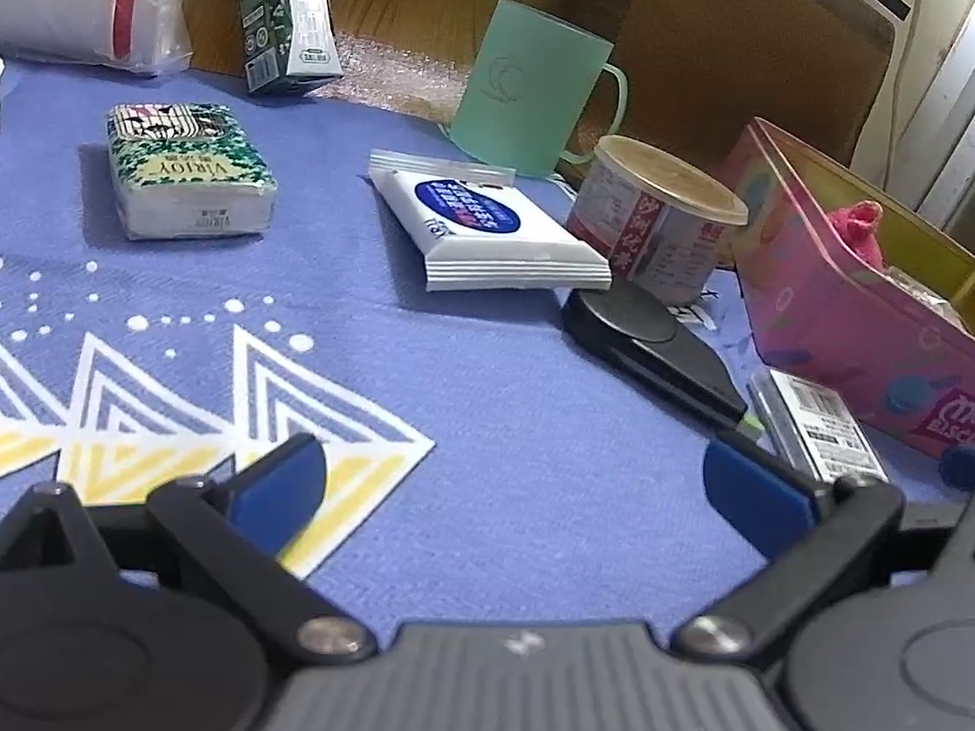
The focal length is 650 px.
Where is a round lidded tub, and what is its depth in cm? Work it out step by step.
Location: (653, 219)
Edge pixels: (583, 185), (717, 257)
Size in pixels = √((717 - 583)² + (257 - 185)²) = 152 px
Physical size ≈ 7.5 cm
Depth = focal length · physical size / size in pixels = 650 · 7.5 / 152 = 32.1 cm
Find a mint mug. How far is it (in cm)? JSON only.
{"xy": [530, 92], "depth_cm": 38.4}
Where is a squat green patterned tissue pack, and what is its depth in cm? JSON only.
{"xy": [190, 180], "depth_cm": 19.6}
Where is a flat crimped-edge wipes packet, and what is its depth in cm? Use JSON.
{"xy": [487, 233], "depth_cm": 24.5}
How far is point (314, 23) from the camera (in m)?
0.34
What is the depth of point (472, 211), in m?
0.27
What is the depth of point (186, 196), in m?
0.20
